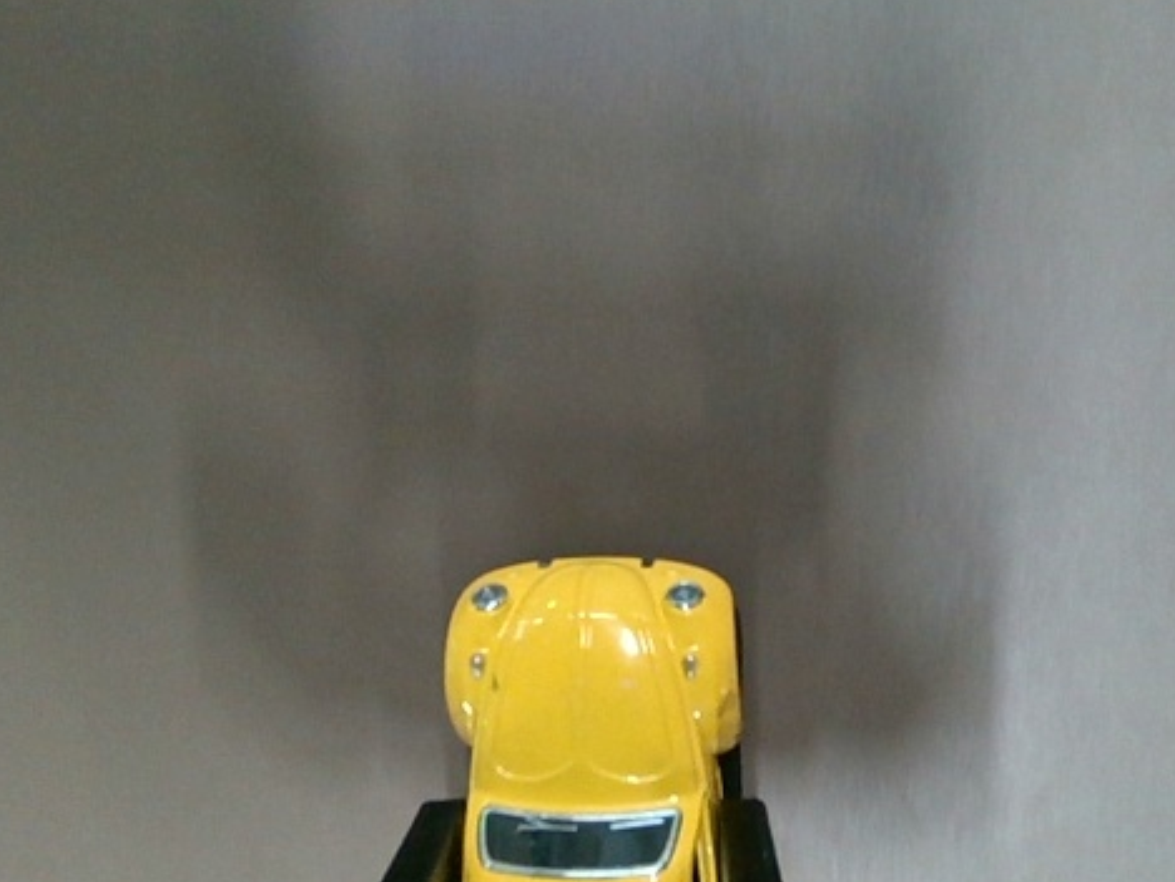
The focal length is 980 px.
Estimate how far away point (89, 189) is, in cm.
17.3
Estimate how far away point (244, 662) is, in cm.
17.8
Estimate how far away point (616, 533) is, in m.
0.168
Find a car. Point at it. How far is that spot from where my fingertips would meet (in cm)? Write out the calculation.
Where the fingertips would meet: pixel (595, 845), depth ≈ 16.4 cm
Car: pixel (593, 687), depth ≈ 14.3 cm
Forward = object depth − fingertip depth = 14.3 − 16.4 = -2.1 cm
Right of the fingertips ≈ 0.1 cm
Down from the fingertips ≈ -3.1 cm
Straight-line distance = √(forward² + right² + down²) = √((-2.1)² + 0.1² + (-3.1)²) = 3.7 cm
